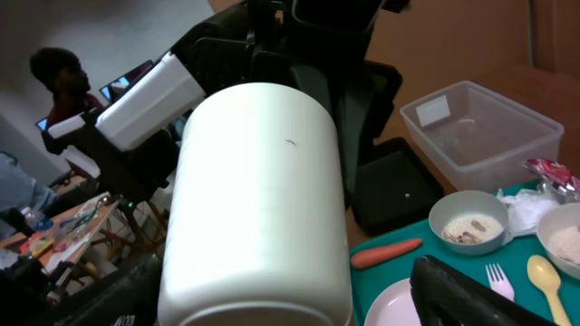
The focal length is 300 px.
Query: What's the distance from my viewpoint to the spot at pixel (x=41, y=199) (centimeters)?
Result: The camera is 181.4 centimeters from the spot at pixel (x=41, y=199).
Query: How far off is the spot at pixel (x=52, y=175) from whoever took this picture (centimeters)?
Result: The camera is 334.3 centimeters from the spot at pixel (x=52, y=175).
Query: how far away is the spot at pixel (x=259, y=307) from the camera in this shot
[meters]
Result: Its depth is about 0.073 meters.
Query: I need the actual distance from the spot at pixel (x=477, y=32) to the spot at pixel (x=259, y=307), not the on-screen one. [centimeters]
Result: Estimated: 104.9 centimeters.
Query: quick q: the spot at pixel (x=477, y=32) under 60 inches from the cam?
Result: Yes
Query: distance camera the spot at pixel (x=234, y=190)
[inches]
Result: 3.3 inches, roughly.
